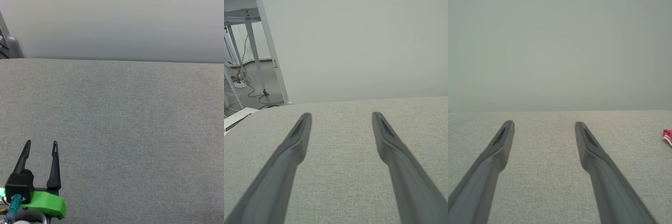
Figure out the depth difference between the spot at 500,13 and the closer spot at 541,164
Tell me briefly.
Something like 22 cm.
Figure out the depth difference between the spot at 553,94 and the closer spot at 539,38
Tell me briefly.
Something like 9 cm.
Figure out the depth difference between the spot at 613,89 and the closer spot at 662,186
Tell me briefly.
Something like 35 cm.
how far is it the spot at 500,13 to the spot at 613,89
Tell me briefly.
About 46 cm, straight-line.
